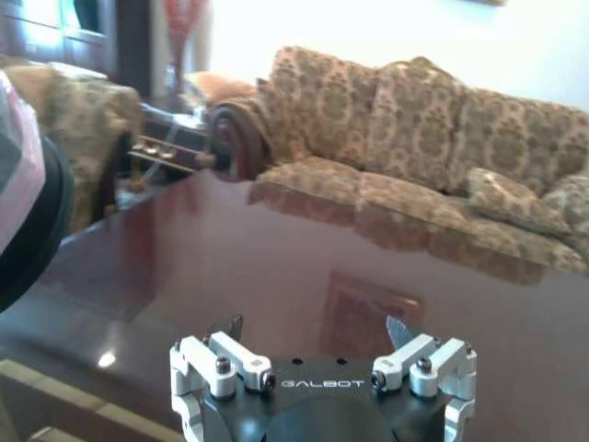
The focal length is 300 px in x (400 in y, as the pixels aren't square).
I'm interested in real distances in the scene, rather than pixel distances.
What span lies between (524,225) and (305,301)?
1.450m

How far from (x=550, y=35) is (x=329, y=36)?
1460mm

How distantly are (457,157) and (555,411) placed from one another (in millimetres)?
1651

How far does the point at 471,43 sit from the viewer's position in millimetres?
2061

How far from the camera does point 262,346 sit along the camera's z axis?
49.2 centimetres

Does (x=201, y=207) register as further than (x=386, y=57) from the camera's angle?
No

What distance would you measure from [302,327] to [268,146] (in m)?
1.250

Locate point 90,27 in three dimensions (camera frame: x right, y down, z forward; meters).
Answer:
(-1.563, -1.131, 2.258)

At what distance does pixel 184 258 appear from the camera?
65.4cm

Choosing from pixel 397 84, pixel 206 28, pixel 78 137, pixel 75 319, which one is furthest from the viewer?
pixel 206 28

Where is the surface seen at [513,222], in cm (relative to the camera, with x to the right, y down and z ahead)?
(111.5, -1.2, 151.9)

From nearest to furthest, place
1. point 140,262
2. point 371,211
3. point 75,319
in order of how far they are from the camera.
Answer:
1. point 75,319
2. point 140,262
3. point 371,211

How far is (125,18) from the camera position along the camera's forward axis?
2.266 metres

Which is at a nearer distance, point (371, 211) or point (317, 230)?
point (317, 230)

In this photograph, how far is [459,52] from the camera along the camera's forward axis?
2086 mm

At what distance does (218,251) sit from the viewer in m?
0.709

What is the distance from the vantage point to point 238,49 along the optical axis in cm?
242.5

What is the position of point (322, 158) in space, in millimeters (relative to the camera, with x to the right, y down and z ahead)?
(177, -337, 2014)

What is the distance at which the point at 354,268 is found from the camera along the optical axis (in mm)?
771

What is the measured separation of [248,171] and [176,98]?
117.2 cm

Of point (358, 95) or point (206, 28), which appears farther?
point (206, 28)

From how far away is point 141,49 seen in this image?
8.099 ft

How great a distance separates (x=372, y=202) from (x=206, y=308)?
1122mm
